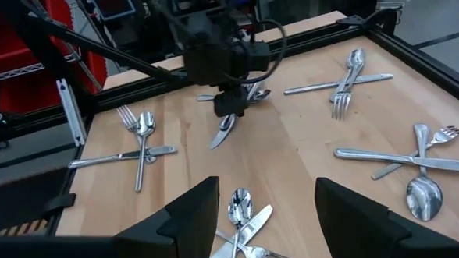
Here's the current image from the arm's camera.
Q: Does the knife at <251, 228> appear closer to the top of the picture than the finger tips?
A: no
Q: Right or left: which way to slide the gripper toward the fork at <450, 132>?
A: right
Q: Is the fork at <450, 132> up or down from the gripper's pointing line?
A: down
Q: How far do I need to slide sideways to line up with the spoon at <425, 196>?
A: 22.0 centimeters to the right
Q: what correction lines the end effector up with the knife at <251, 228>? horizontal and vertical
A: 0.1 centimeters to the left, then 17.4 centimeters down
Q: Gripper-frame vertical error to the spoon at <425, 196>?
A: 12.2 centimeters down
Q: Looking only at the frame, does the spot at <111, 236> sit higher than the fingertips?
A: no
